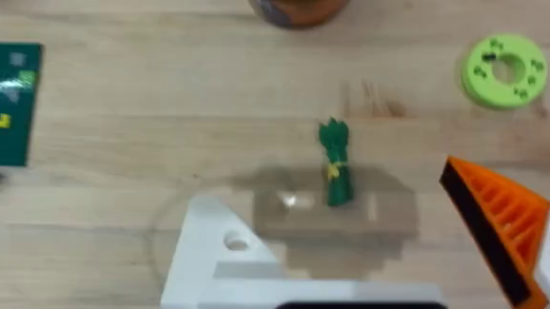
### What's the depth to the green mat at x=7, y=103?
44.4 cm

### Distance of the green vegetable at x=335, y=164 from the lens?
38.8 cm

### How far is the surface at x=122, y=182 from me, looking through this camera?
42.4 cm

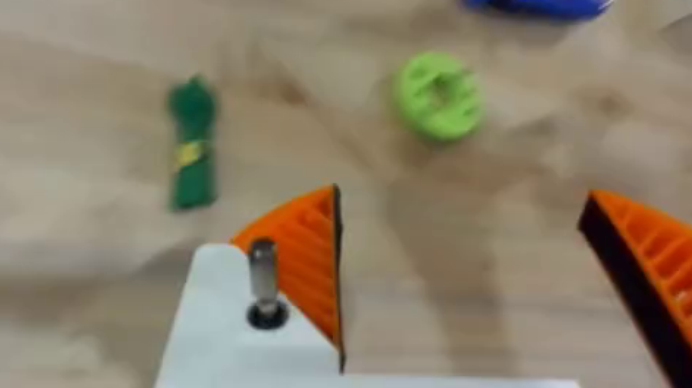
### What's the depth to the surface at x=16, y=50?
35.7 cm

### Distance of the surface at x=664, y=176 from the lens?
68.5 cm

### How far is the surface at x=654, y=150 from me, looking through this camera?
68.7 cm

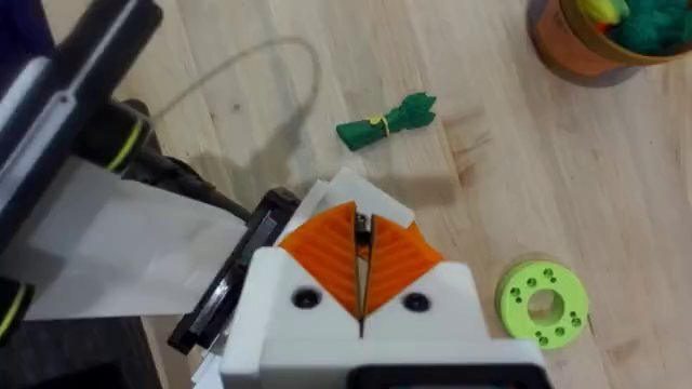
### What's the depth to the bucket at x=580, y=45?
34.5 cm

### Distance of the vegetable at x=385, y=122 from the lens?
38.7 cm

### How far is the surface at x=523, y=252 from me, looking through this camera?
41.9 cm

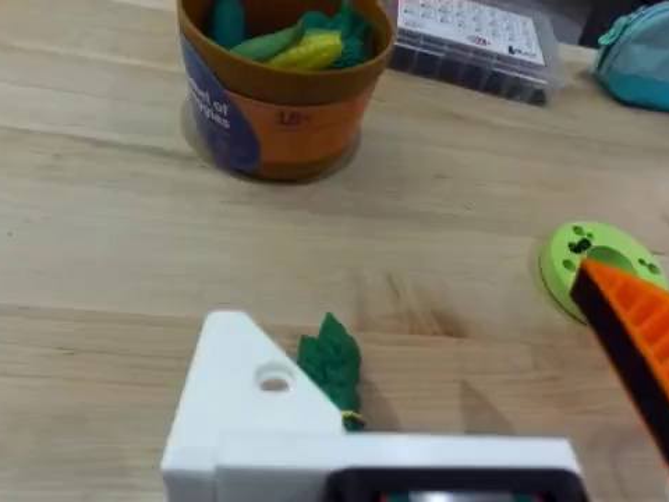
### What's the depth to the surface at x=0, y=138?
34.4 cm

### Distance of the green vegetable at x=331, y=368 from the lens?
26.3 cm

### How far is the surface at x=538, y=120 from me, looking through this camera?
49.4 cm

